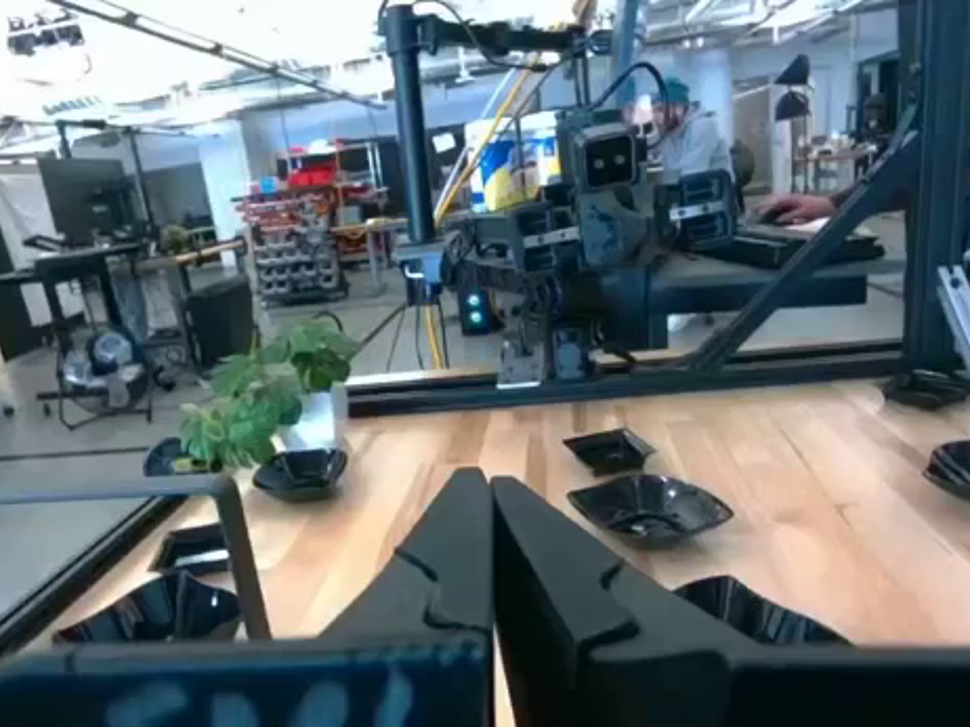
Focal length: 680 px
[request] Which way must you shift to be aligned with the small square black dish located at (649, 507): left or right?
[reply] right
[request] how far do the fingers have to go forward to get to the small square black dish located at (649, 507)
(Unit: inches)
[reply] ~11.0 inches
